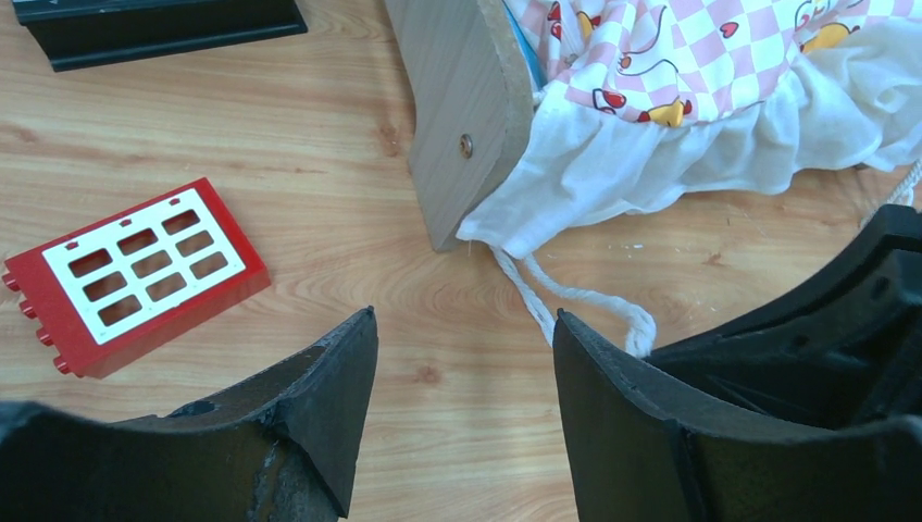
**Question:** Consider the wooden footboard seen at (x=465, y=65). Is the red block seen at (x=139, y=276) to its right or its left in the image?
**Answer:** left

**Question:** Compared to the white grid, is the wooden footboard seen at (x=465, y=65) more to the left or to the right in this photo?
**Answer:** right

**Question:** Would the fingertips end up short of the wooden footboard seen at (x=465, y=65) if the gripper moved forward exactly 60 mm? True or false?
**Answer:** true

